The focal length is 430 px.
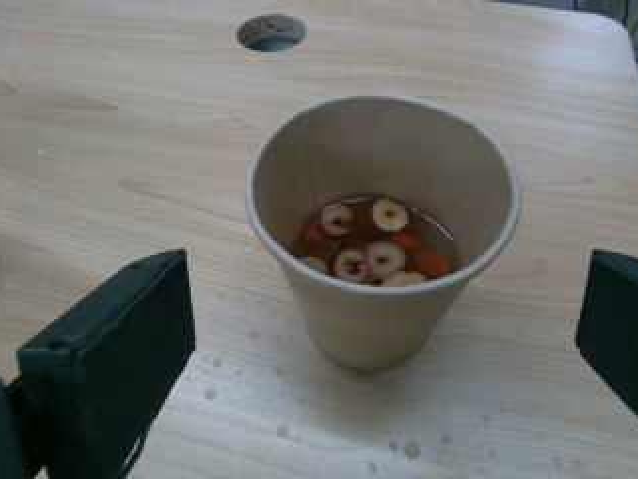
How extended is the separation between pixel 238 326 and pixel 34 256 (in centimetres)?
10.5

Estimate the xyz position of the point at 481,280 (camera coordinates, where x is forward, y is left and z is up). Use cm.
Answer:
(18.8, -7.3, -1.8)

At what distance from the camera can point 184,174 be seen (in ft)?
0.767

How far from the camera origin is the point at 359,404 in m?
0.162

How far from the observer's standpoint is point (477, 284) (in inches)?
7.38

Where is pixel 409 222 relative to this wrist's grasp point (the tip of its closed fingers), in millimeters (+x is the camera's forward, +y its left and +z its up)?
(48, -18, 13)

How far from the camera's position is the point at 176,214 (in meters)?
0.219

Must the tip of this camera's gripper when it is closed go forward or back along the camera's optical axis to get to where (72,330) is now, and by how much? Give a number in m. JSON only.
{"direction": "back", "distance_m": 0.048}

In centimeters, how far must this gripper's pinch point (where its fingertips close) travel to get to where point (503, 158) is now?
4.6

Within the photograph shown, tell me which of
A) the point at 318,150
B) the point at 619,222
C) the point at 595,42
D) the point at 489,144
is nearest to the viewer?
the point at 489,144

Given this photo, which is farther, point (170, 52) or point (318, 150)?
point (170, 52)

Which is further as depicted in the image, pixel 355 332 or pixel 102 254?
pixel 102 254

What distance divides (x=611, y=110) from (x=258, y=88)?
21.7cm

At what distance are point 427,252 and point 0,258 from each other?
19.4 centimetres

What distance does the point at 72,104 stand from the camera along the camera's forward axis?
272 mm

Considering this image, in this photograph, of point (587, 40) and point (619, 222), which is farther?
point (587, 40)

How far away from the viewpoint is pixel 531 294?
7.21 inches

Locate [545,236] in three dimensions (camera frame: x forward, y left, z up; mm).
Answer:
(200, -108, 1)

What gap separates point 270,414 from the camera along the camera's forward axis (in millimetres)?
162

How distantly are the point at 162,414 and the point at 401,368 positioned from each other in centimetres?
9.2

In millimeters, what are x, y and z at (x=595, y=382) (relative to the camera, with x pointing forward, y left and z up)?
(160, -107, -55)

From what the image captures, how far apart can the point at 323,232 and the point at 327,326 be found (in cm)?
4.0

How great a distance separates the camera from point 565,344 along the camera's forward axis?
17.0cm

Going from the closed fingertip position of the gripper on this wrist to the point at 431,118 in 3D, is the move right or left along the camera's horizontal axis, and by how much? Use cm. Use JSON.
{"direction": "right", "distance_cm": 1.9}

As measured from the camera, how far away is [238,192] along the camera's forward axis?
0.737 feet

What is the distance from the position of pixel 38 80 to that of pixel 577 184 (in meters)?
0.330

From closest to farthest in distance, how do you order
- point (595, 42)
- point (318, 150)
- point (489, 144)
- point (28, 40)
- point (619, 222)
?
point (489, 144)
point (318, 150)
point (619, 222)
point (595, 42)
point (28, 40)
